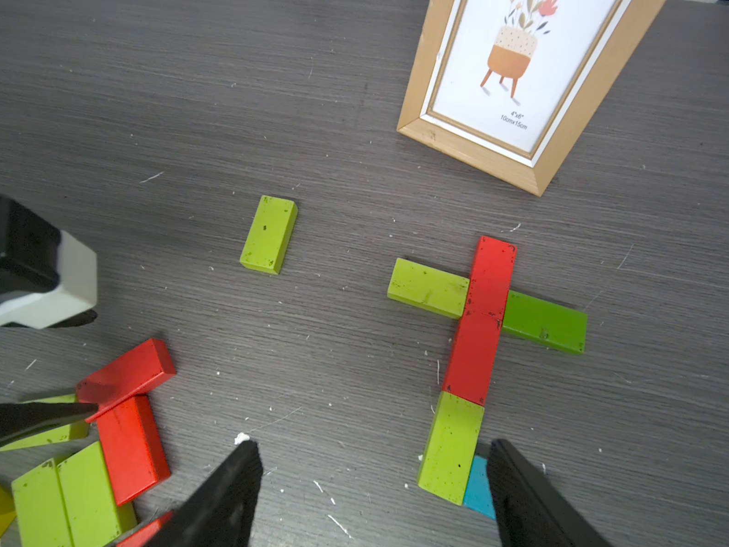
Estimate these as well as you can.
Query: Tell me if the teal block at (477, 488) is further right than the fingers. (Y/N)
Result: Y
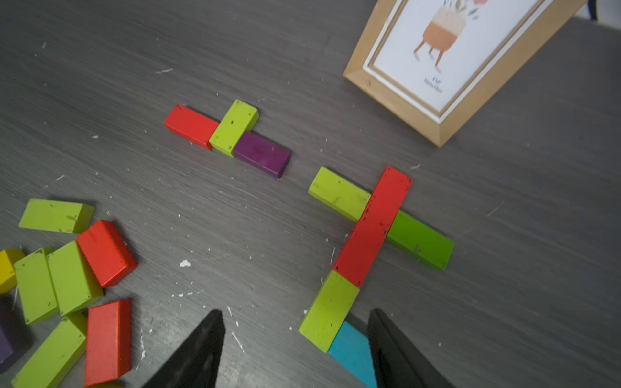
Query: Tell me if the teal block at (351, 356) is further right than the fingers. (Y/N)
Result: Y
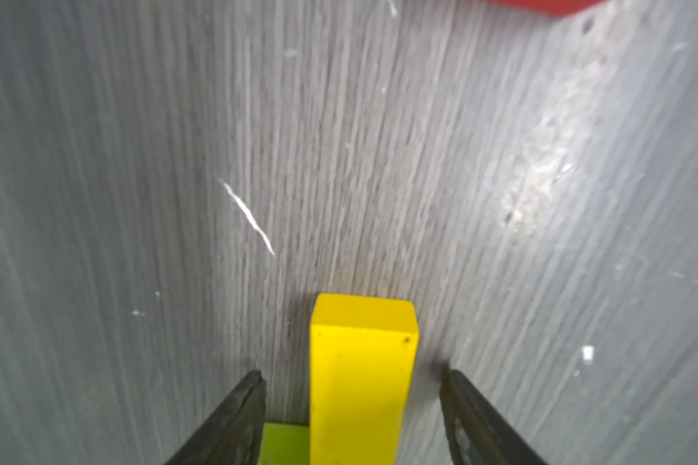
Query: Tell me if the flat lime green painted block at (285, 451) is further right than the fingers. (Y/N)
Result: N
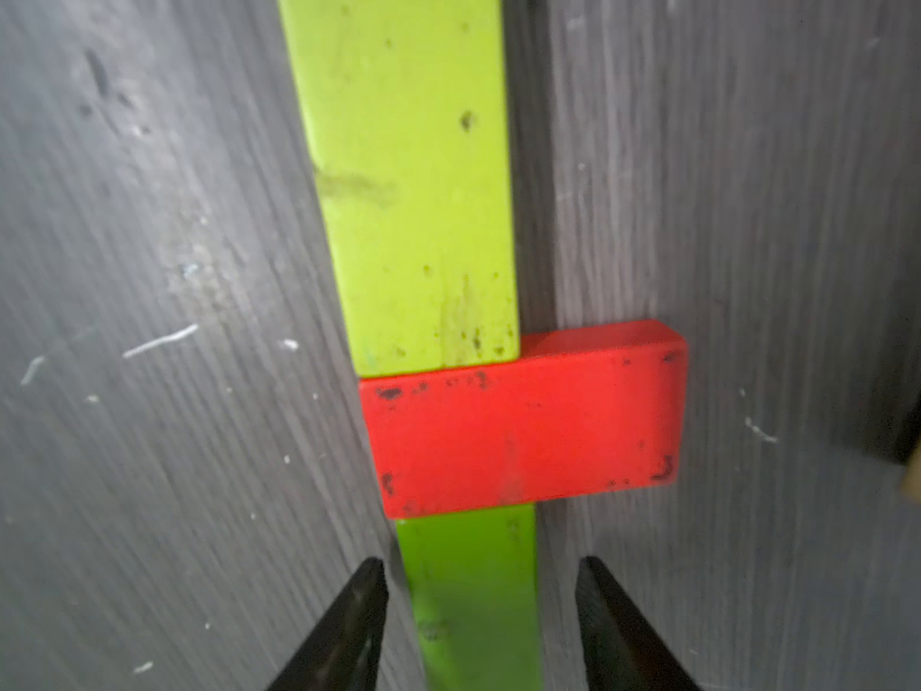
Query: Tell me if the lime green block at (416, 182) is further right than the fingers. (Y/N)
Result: N
